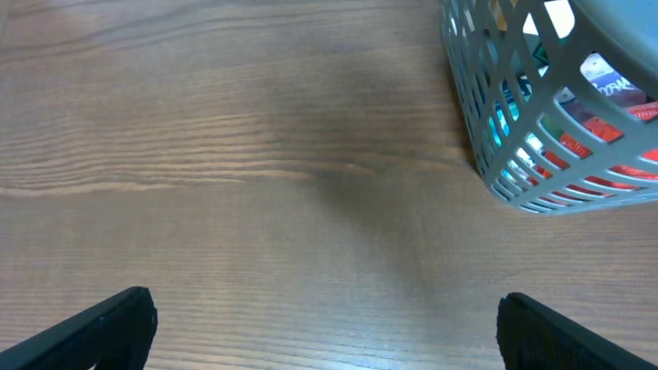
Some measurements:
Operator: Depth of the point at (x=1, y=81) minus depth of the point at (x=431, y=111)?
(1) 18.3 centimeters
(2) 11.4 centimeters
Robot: (2) 11.4 centimeters
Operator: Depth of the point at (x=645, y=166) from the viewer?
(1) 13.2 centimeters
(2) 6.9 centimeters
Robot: (1) 13.2 centimeters
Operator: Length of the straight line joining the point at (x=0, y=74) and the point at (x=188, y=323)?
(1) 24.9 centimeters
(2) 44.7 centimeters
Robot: (2) 44.7 centimeters
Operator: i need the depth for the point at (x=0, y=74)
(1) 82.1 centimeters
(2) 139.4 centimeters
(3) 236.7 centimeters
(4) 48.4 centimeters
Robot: (4) 48.4 centimeters
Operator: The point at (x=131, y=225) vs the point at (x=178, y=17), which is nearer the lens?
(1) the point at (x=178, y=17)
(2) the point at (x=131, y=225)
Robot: (2) the point at (x=131, y=225)
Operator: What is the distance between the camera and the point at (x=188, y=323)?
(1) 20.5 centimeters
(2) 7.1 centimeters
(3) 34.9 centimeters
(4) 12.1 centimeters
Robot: (3) 34.9 centimeters
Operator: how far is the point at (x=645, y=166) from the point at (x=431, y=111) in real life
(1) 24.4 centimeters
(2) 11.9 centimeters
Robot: (1) 24.4 centimeters
